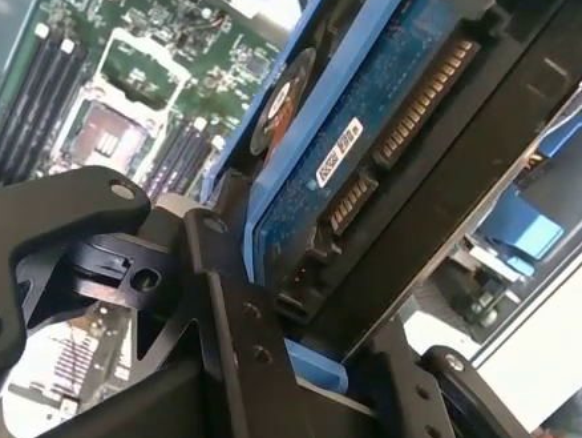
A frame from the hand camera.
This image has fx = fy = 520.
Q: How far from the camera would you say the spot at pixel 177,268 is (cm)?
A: ~10.4 cm.
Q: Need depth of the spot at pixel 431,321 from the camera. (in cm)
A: ~37.5 cm.
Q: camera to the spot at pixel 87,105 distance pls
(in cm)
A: ~43.2 cm.
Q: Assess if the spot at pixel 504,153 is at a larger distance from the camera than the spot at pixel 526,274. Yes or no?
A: No.
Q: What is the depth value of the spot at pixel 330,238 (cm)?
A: ~10.3 cm.
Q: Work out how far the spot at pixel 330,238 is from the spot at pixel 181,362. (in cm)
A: ~3.8 cm.
